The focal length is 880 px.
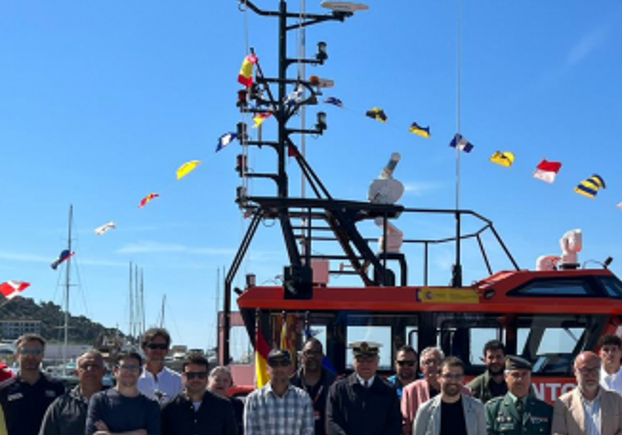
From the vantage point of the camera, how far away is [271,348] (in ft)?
31.8

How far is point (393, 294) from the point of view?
949 centimetres

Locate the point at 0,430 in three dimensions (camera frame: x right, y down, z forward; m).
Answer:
(-2.06, 1.44, 6.10)

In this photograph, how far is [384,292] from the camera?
9548 mm

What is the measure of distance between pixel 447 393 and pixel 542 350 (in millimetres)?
3802

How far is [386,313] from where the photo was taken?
963cm

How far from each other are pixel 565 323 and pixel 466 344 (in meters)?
1.13

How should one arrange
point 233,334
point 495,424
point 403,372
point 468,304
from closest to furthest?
1. point 495,424
2. point 403,372
3. point 468,304
4. point 233,334

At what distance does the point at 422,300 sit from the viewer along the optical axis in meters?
9.44

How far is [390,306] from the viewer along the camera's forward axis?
9474 mm

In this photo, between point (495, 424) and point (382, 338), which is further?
point (382, 338)

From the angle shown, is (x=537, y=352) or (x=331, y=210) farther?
(x=331, y=210)

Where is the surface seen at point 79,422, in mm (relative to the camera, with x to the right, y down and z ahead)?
(-1568, 1406, 6138)

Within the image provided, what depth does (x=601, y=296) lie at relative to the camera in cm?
939

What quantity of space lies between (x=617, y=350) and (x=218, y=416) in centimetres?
330

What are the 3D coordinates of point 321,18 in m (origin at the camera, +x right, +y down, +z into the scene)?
(0.19, -3.05, 13.90)

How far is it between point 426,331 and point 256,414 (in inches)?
141

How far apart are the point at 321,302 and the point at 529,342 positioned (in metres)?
2.36

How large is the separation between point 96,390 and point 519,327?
16.2 feet

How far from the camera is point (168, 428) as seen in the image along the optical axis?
6154 mm

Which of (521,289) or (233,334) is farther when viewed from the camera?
(233,334)

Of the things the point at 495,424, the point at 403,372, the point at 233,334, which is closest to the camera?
the point at 495,424

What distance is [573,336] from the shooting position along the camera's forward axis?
9472mm
